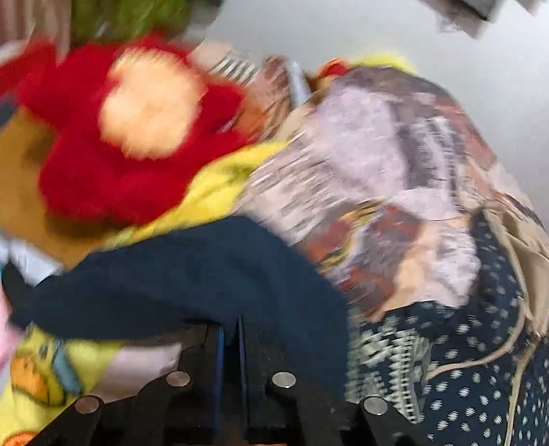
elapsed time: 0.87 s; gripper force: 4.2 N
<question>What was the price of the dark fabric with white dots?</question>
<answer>The price of that fabric cannot be determined from the photograph.</answer>
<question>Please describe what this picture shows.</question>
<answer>The picture shows a heap of patterned and plain fabrics with a plush item among them, set against a pale background, with dark gripper parts at the bottom edge.</answer>
<question>Am I right that the red plush toy at x=130, y=130 is closer to the camera than the spot at pixel x=246, y=141, or not?</question>
<answer>yes</answer>
<question>Determine the distance from the red plush toy at x=130, y=130 to the spot at pixel x=304, y=239.</question>
<answer>approx. 20.2 centimeters</answer>
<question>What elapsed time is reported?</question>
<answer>0.87 s</answer>
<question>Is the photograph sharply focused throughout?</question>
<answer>No, much of the scene appears soft and blurred.</answer>
